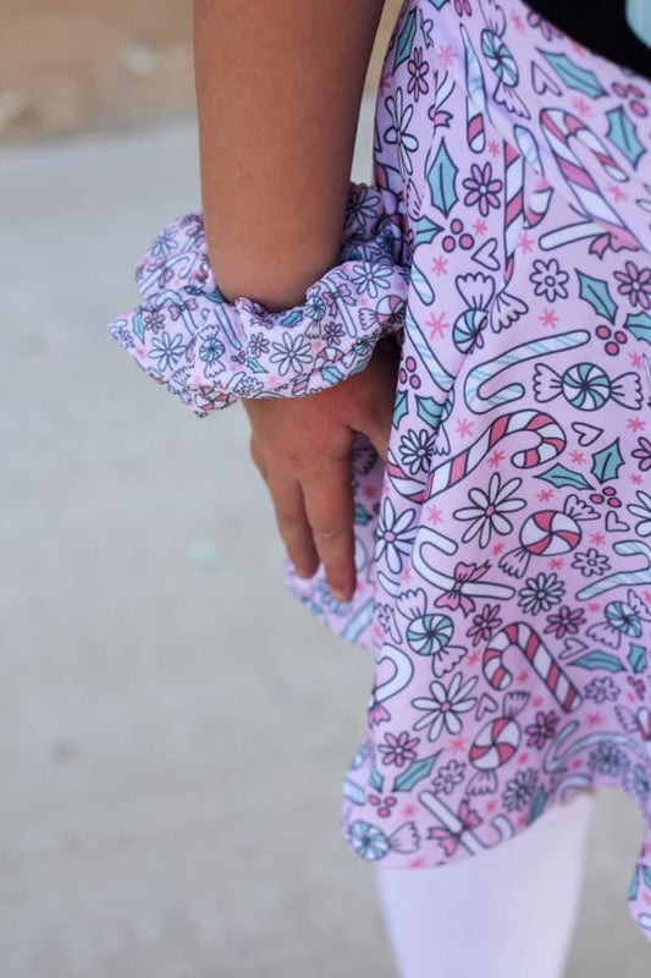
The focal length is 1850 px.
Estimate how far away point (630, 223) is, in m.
0.552
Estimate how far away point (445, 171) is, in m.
0.595
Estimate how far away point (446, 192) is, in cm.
59.5
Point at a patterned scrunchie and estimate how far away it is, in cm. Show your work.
Position in the image: (260, 335)
Opposite edges: (121, 345), (407, 281)
Size in pixels = √((407 - 121)² + (345 - 281)²) = 293 px
True size ≈ 10.0 cm
Depth = focal length × true size / size in pixels = 1850 × 10.0 / 293 = 63.1 cm
